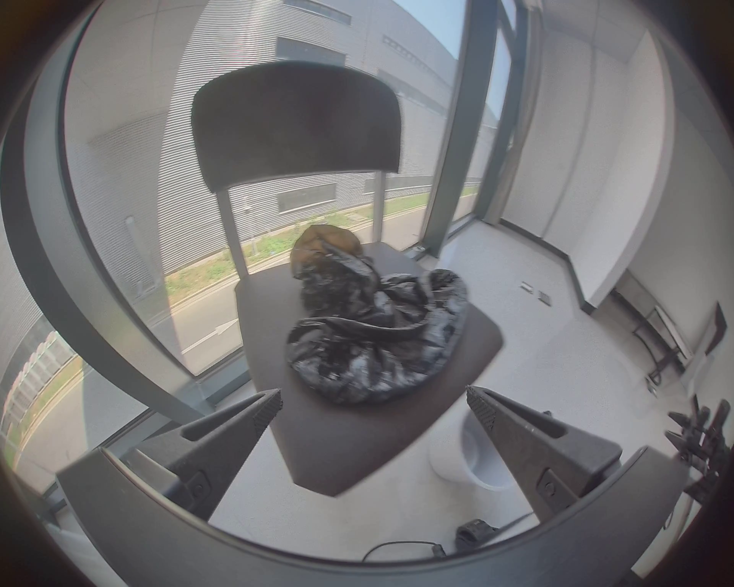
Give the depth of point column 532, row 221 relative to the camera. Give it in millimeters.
1981mm
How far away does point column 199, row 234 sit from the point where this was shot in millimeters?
361mm
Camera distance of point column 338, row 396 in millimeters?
199mm
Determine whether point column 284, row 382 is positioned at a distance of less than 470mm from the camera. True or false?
true
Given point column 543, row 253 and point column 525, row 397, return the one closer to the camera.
point column 525, row 397
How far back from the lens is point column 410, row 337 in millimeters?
235mm
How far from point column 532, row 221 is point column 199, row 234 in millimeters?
3099mm
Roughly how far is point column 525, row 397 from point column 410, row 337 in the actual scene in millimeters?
844mm
